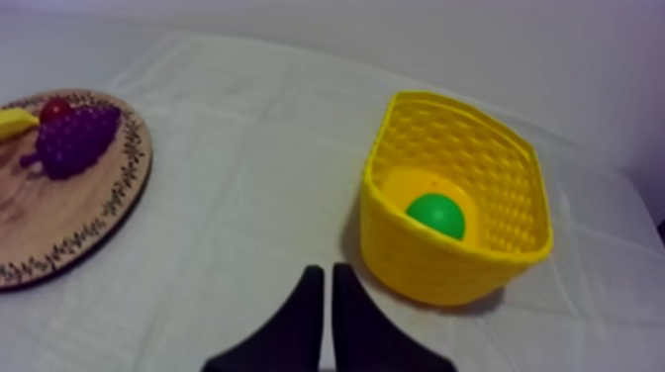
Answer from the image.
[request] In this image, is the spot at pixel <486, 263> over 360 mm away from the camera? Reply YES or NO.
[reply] NO.
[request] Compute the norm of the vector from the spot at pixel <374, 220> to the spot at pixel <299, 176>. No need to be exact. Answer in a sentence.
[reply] They're about 151 mm apart.
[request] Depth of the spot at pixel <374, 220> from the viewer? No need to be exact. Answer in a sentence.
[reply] It's 293 mm away.
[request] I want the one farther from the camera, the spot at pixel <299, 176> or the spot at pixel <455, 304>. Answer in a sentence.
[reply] It would be the spot at pixel <299, 176>.
